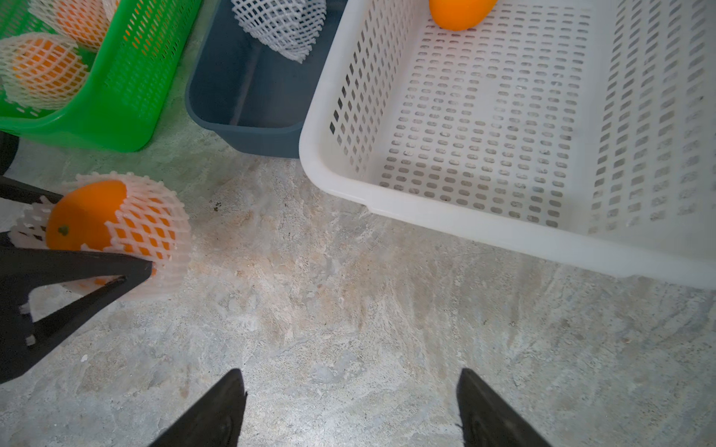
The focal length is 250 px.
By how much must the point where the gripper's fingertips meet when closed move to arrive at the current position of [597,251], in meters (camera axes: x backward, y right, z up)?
(-0.038, 0.133, 0.043)

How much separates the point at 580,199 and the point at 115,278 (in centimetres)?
38.8

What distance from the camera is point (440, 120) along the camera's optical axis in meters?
0.27

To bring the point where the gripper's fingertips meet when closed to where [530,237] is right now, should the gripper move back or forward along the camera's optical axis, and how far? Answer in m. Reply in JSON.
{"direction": "forward", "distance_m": 0.046}

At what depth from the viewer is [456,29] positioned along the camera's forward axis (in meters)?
0.29

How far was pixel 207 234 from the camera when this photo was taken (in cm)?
30.2

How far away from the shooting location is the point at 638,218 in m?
0.18

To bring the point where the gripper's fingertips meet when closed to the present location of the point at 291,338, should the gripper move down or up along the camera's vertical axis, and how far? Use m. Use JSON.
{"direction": "down", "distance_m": 0.046}

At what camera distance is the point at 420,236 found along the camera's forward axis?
256mm

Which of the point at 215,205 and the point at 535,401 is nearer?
the point at 535,401

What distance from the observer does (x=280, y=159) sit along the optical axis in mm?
307

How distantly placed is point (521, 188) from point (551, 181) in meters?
0.03

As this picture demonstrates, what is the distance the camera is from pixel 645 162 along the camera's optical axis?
7.33 inches

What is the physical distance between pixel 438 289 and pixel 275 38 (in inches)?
13.02

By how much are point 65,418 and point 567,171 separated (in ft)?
1.90

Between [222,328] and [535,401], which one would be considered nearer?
[535,401]

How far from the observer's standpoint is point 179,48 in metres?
0.37

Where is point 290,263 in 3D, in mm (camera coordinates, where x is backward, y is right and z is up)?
(-274, -62, -28)

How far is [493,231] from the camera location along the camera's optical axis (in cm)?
14.6

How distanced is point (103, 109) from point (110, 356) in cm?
26.1

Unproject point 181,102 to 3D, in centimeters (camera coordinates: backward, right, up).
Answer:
(-36.1, -23.7, 17.8)

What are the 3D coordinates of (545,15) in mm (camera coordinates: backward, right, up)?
(-282, 222, 230)

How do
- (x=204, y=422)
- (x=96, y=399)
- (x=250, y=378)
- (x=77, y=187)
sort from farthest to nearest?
(x=96, y=399) → (x=250, y=378) → (x=77, y=187) → (x=204, y=422)

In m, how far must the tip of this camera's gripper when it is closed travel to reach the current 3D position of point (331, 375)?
0.16

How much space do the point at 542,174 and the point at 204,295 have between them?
371 mm

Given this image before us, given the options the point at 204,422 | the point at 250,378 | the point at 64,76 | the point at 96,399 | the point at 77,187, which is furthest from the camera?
the point at 64,76

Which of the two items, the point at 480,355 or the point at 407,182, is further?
the point at 407,182
